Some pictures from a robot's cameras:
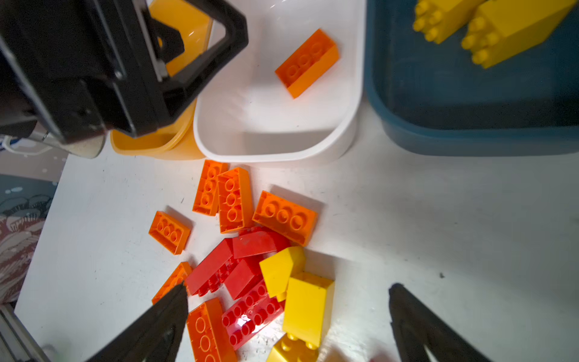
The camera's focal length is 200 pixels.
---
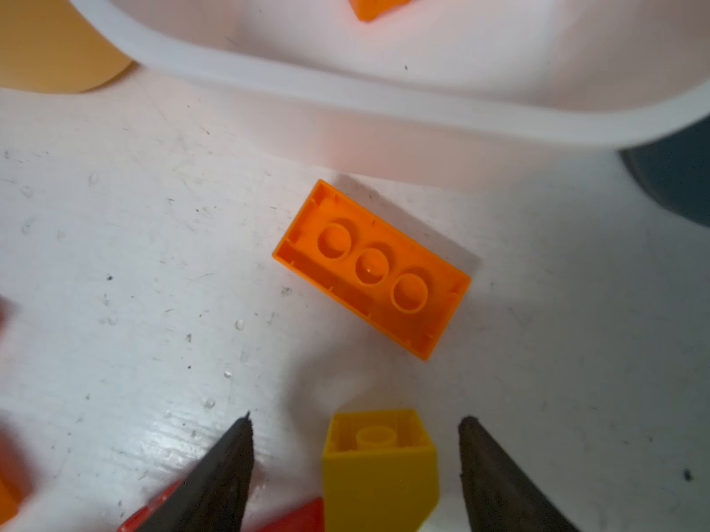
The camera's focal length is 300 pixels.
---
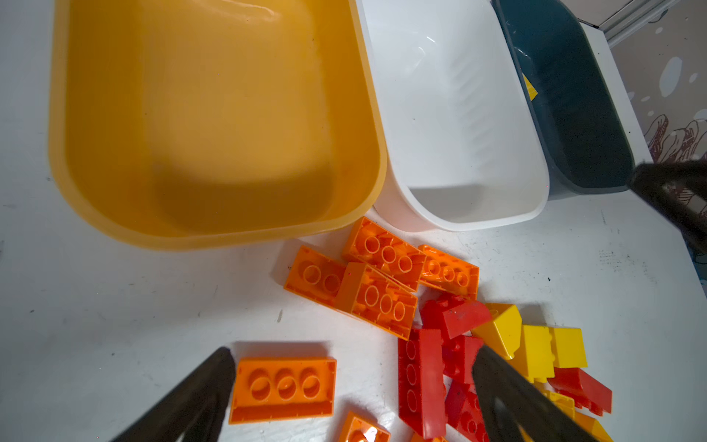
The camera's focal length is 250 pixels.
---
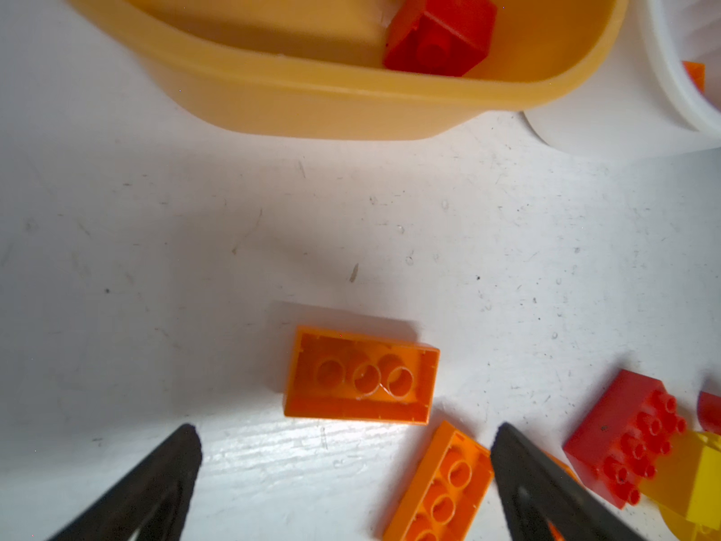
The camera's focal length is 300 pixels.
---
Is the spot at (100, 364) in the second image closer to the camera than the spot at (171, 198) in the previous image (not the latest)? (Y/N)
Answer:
Y
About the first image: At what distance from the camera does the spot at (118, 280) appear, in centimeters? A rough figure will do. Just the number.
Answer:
31
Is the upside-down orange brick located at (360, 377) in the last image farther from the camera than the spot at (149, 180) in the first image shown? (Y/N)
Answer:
N
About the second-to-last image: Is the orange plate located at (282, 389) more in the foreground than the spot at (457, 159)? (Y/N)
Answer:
Y
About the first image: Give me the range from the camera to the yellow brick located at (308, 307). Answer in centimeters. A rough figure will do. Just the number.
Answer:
16
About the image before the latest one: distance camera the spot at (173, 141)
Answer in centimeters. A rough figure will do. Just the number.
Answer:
18
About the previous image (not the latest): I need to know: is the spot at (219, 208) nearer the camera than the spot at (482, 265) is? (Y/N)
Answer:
Y
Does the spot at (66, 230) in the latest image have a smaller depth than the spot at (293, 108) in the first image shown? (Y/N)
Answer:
Y
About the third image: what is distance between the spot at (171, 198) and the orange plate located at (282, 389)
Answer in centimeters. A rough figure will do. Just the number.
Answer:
14
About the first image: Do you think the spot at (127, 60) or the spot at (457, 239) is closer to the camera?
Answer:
spot at (127, 60)
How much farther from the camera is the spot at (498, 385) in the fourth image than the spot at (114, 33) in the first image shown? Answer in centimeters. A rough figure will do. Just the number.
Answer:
10
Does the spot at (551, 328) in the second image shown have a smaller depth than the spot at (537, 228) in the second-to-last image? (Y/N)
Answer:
Y
